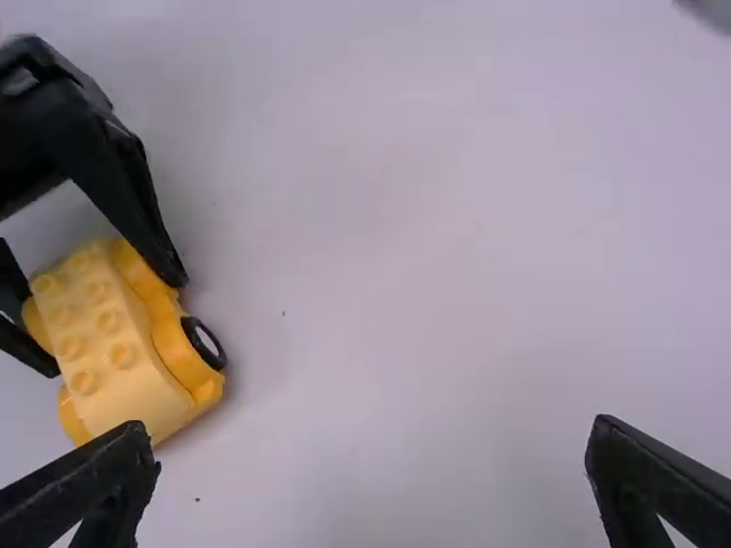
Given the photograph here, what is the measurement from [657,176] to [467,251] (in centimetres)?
10.5

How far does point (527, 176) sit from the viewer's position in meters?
0.231

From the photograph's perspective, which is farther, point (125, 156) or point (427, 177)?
point (427, 177)

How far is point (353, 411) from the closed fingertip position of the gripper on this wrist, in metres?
0.097

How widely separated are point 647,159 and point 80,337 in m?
0.276

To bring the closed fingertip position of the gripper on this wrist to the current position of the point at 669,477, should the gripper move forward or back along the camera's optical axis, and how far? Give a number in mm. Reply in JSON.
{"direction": "back", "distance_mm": 26}

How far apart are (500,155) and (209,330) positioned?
0.566ft

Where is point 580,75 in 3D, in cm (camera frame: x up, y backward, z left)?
(11.8, -25.7, -12.4)

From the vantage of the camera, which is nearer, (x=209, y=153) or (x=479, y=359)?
(x=479, y=359)

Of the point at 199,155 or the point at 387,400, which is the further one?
the point at 199,155

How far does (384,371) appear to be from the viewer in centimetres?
19.5

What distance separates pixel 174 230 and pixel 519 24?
24.4 cm

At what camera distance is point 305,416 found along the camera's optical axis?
7.51 inches

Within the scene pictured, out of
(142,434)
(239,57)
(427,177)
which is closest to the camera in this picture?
(142,434)

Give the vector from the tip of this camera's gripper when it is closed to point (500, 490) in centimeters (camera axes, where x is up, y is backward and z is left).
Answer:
(-4.6, -7.6, -5.1)

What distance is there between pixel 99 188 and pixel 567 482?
212mm

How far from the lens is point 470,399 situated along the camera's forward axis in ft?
0.613

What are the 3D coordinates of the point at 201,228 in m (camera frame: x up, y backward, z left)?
(0.027, -0.238, 0.088)

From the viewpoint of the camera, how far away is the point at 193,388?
0.183 metres

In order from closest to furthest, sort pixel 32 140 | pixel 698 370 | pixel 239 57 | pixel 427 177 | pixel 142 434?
pixel 142 434
pixel 32 140
pixel 698 370
pixel 427 177
pixel 239 57

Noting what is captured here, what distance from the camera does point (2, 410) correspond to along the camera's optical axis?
20.5 centimetres

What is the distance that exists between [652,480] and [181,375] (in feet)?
0.532

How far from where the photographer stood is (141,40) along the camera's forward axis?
31.2 cm

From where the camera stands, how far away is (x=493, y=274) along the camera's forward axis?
0.210m

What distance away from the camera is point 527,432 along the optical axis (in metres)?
0.179

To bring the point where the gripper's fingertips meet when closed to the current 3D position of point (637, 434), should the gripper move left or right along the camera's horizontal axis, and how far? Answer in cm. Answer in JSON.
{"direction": "right", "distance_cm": 4.9}

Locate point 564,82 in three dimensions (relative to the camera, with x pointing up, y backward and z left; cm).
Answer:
(11.4, -25.7, -11.4)
